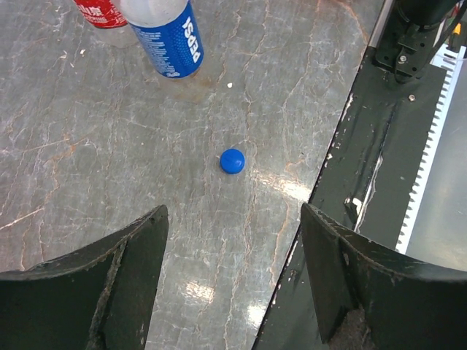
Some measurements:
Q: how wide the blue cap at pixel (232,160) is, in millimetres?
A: around 30 mm
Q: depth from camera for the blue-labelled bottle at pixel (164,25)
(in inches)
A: around 9.1 in
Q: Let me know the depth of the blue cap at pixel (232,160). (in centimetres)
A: around 34.6 cm
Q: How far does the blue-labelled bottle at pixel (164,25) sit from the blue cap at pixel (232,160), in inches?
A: around 6.4 in
